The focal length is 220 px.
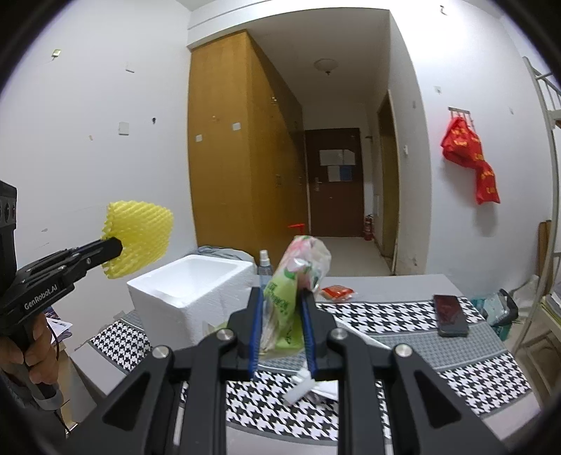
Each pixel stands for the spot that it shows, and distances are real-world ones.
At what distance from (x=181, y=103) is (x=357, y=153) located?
3.088 meters

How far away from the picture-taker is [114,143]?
92.8 cm

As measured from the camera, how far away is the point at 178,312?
24.0 cm

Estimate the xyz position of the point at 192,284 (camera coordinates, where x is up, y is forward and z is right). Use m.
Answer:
(-0.102, 0.441, -0.196)

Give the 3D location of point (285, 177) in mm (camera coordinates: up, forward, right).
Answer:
(714, 2455, 50)

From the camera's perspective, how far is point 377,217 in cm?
321.1

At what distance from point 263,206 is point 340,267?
1.371 metres

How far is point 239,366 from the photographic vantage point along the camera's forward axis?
0.210ft

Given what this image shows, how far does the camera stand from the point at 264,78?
5.586 ft

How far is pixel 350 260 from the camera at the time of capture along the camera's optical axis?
9.214ft

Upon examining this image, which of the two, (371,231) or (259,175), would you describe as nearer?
(259,175)

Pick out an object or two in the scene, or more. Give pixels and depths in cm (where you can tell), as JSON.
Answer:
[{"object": "houndstooth-patterned table", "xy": [403, 326], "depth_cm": 37.9}, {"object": "wardrobe", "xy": [238, 151], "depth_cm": 151.7}, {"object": "white foam box", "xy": [189, 291]}, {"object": "red packet", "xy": [338, 292], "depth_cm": 52.0}, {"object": "dark phone", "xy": [450, 315], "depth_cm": 35.0}, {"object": "small spray bottle", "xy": [265, 266], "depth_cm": 56.9}]

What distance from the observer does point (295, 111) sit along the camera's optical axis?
2998mm

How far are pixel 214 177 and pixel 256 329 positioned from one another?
1715 mm

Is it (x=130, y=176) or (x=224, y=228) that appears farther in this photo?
(x=224, y=228)

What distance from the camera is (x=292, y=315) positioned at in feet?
0.354

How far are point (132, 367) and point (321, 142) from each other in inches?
160.21

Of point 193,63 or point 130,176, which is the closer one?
point 130,176
